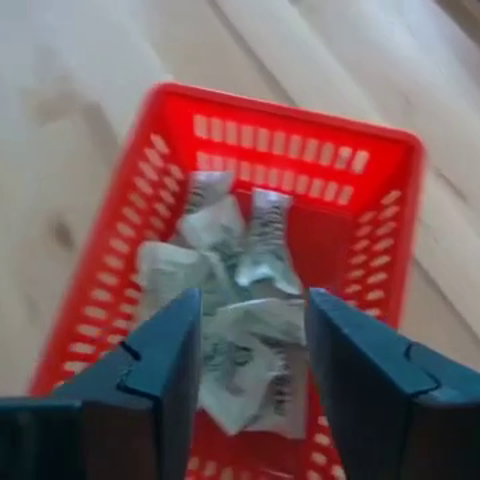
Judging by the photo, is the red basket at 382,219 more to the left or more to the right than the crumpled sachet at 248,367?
right

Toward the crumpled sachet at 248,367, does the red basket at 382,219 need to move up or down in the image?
down

